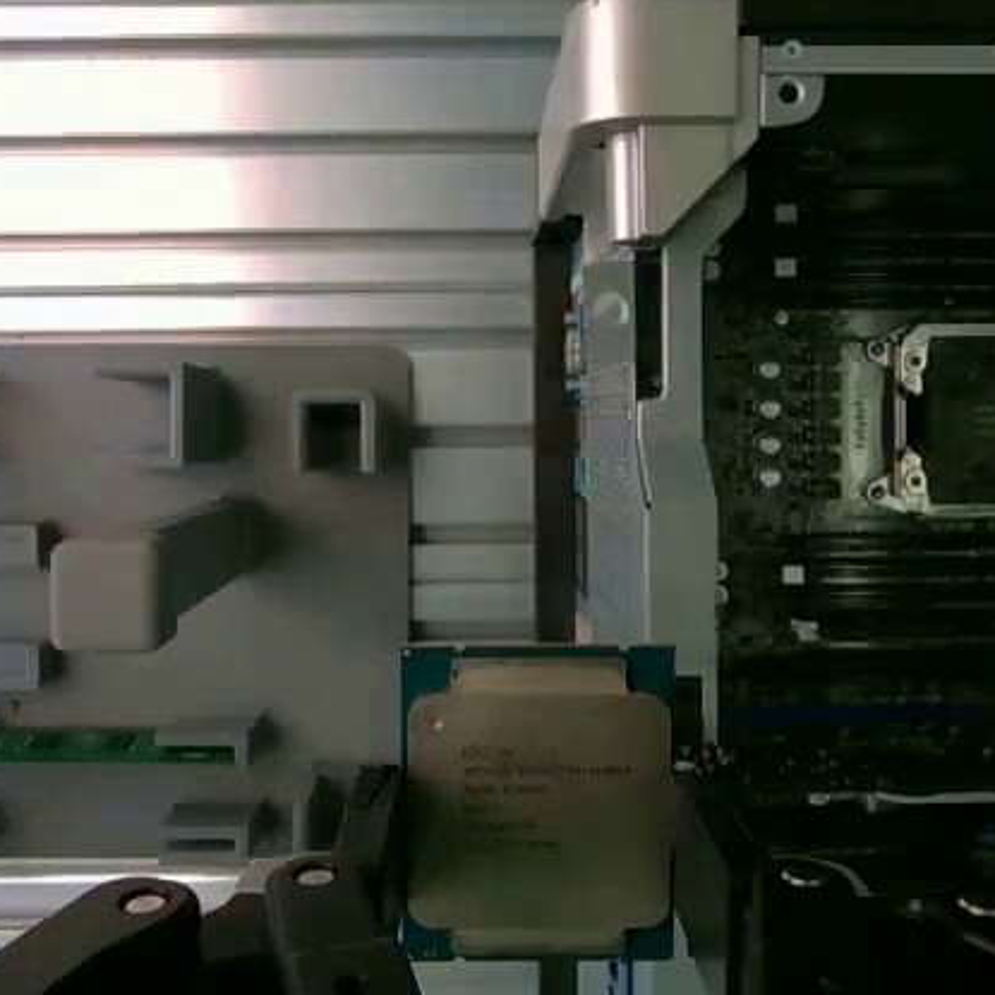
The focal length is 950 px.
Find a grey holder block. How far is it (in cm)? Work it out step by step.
Pixel: (118, 593)
Edges: (145, 531), (172, 633)
Apparent size = sqrt((172 - 145)^2 + (633 - 531)^2) = 106 px
Actual size ≈ 2.9 cm
Distance from the camera = focal length * actual size / apparent size = 950 * 2.9 / 106 = 26.0 cm
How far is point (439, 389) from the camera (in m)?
0.386
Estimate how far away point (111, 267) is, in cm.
38.4
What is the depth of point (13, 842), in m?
0.381
